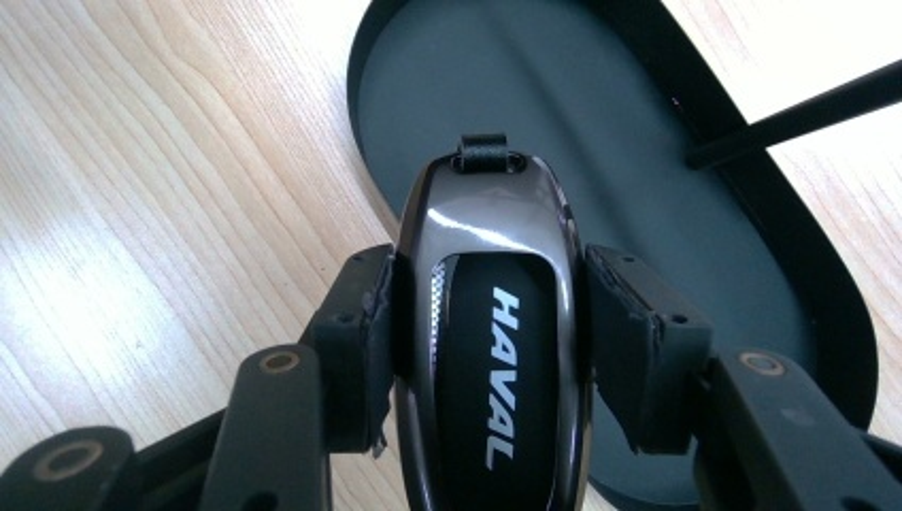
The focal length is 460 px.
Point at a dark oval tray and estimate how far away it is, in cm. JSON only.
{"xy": [577, 75], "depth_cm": 23.3}
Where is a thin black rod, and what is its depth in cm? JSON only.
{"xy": [873, 90], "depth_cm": 14.2}
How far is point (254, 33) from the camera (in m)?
0.220
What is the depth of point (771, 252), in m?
0.235
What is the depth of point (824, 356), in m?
0.230
